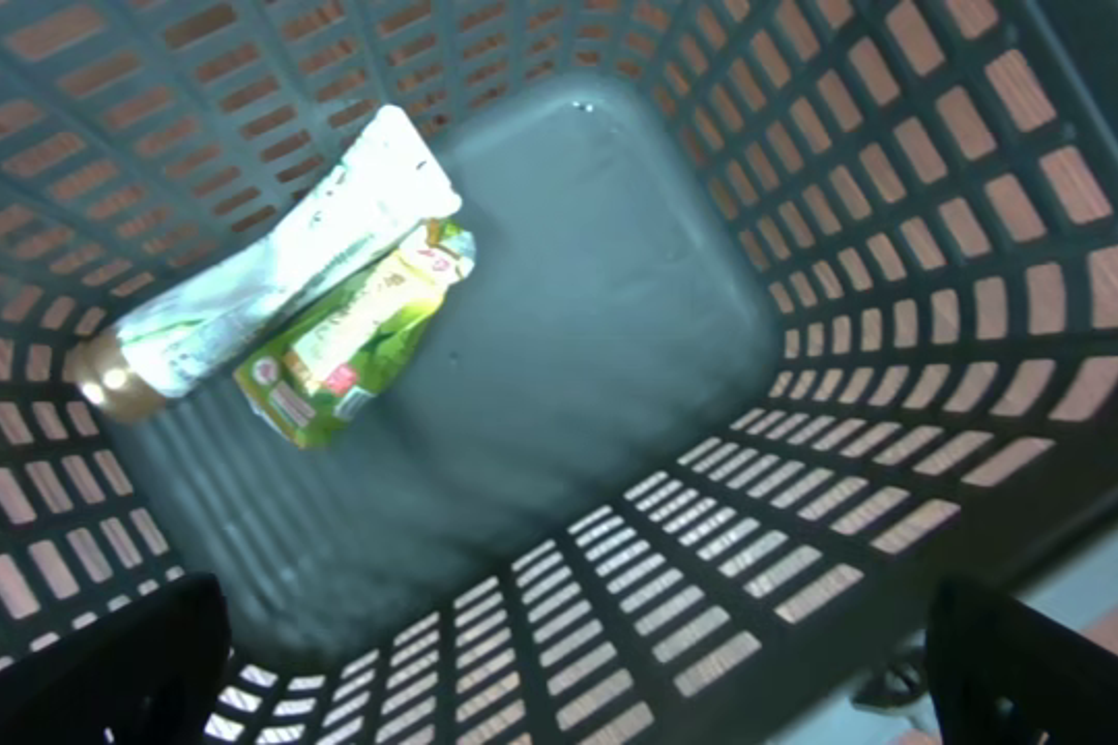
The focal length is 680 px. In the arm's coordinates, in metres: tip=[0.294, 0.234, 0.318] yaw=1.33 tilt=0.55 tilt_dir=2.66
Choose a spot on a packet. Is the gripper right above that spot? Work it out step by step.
Packet: pixel (326, 365)
Going straight down, the gripper lands at: (489, 472)
Gap right in the picture ≈ -0.083 m
Gap up in the picture ≈ 0.056 m
Picture right, in the arm's axes = (cos(yaw), sin(yaw)) = (cos(1.33), sin(1.33)) = (0.238, 0.971)
Picture up, in the arm's axes = (-sin(yaw), cos(yaw)) = (-0.971, 0.238)
Move = gap right × picture right + gap up × picture up = -0.083 × (0.238, 0.971) + 0.056 × (-0.971, 0.238) = (-0.074, -0.067) m
Target = tip + move = (0.294, 0.234) + (-0.074, -0.067) = (0.220, 0.167) m
Distance to move = √((-0.074)² + (-0.067)²) = 0.100 m
Lined up (within 0.02 m)? 0.100 ≥ 0.02, so no
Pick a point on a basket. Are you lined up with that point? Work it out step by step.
Basket: pixel (818, 365)
Going straight down, the gripper lands at: (489, 472)
Gap right in the picture ≈ 0.172 m
Gap up in the picture ≈ 0.060 m
Picture right, in the arm's axes = (cos(yaw), sin(yaw)) = (cos(1.33), sin(1.33)) = (0.238, 0.971)
Picture up, in the arm's axes = (-sin(yaw), cos(yaw)) = (-0.971, 0.238)
Move = gap right × picture right + gap up × picture up = 0.172 × (0.238, 0.971) + 0.060 × (-0.971, 0.238) = (-0.017, 0.181) m
Target = tip + move = (0.294, 0.234) + (-0.017, 0.181) = (0.277, 0.415) m
Distance to move = √((-0.017)² + 0.181²) = 0.182 m
Lined up (within 0.02 m)? 0.182 ≥ 0.02, so no
